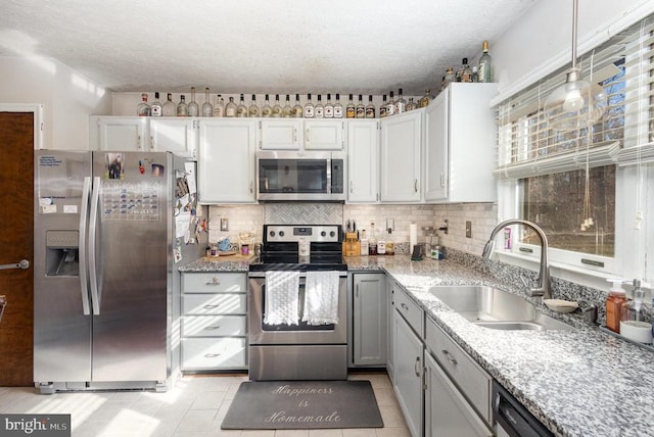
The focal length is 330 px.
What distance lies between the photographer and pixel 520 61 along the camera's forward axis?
6.54 feet

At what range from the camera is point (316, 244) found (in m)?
3.26

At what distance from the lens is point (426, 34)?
2.18m

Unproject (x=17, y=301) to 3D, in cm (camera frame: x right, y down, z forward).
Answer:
(-234, 63, 254)

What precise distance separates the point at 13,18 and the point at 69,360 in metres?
2.28

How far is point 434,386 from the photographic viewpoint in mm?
1537

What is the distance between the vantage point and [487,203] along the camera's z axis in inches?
93.3

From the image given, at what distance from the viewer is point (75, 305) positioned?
2410 millimetres

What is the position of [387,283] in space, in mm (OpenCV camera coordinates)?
(477, 509, 2625)

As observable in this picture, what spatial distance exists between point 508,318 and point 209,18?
2.42m

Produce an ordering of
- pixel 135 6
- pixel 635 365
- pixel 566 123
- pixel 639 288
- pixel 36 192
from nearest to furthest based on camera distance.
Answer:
pixel 635 365
pixel 639 288
pixel 566 123
pixel 135 6
pixel 36 192

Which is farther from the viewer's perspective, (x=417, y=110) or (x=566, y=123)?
(x=417, y=110)

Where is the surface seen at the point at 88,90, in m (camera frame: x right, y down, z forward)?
(-2.10, -1.13, 2.94)

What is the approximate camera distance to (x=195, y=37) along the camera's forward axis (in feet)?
7.28

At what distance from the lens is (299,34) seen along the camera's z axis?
2180mm

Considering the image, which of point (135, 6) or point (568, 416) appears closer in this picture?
point (568, 416)

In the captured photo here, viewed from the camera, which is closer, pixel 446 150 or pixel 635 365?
pixel 635 365

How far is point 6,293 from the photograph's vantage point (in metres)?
2.54

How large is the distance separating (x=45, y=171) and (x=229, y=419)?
84.4 inches

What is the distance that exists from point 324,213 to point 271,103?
1.21 metres

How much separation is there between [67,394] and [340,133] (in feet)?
9.69

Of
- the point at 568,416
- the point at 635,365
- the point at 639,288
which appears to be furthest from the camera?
the point at 639,288

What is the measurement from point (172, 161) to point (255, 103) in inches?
45.5
